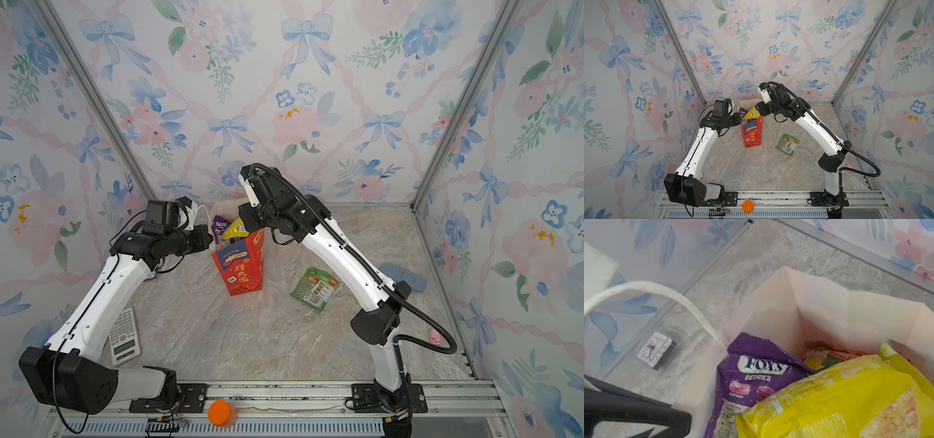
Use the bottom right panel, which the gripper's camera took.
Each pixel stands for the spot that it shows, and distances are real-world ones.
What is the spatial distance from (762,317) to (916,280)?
399mm

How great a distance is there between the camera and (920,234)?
47.9 centimetres

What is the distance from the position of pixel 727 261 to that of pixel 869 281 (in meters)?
0.294

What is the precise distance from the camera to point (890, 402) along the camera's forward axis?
172 mm

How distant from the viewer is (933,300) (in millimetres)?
483

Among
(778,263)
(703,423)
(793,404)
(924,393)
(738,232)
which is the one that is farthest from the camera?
(738,232)

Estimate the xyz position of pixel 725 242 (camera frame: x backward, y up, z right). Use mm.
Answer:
(-755, 187, -72)

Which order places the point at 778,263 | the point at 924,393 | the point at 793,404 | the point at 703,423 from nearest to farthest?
the point at 924,393 < the point at 793,404 < the point at 703,423 < the point at 778,263

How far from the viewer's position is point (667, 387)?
549 millimetres

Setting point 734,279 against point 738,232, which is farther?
point 738,232

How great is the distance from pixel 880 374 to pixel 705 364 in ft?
0.424

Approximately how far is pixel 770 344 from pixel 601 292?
0.117 meters

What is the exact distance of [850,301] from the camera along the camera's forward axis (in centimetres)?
24.0

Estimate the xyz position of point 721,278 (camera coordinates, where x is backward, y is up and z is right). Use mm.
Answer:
(-641, 93, -69)

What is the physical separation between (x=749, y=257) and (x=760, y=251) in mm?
28

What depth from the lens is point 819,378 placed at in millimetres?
216

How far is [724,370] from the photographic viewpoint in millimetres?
240

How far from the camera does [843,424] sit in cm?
17.4

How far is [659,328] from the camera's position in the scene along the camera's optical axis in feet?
2.023

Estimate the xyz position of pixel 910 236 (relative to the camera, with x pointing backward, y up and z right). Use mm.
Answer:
(-496, 149, 261)

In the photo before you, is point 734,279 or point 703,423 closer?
point 703,423

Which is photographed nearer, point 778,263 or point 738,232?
point 778,263

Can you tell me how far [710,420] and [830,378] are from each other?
0.096 meters
